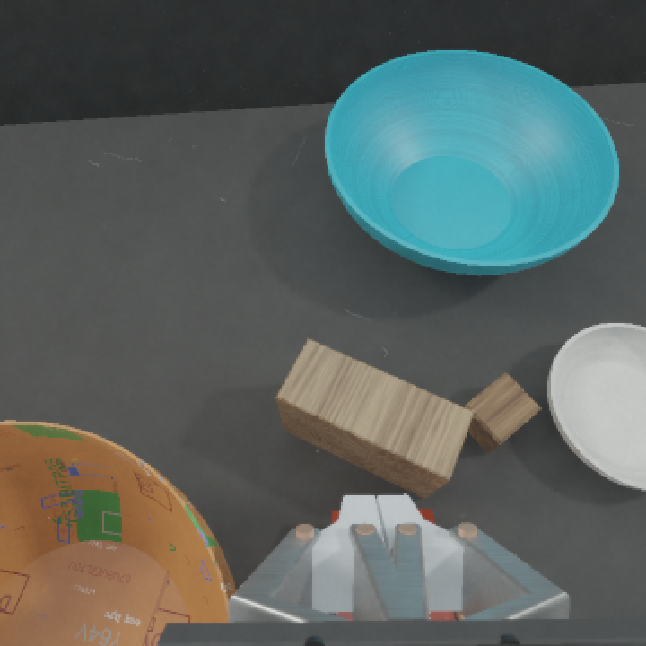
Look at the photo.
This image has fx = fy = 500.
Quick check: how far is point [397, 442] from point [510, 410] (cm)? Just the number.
7.9
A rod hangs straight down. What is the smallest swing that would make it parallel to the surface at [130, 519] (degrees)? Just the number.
39
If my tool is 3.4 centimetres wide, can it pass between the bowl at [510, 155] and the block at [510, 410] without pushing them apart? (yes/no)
yes
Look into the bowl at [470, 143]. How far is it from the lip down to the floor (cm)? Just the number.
5.1
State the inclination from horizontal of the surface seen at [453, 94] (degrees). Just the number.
51
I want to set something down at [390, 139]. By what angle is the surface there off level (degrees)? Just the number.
38
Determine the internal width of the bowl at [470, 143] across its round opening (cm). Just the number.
17.3
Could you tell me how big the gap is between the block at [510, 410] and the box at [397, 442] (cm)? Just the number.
1.4
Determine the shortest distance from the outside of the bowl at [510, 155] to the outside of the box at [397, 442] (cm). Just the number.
7.3
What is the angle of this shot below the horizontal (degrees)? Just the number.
63
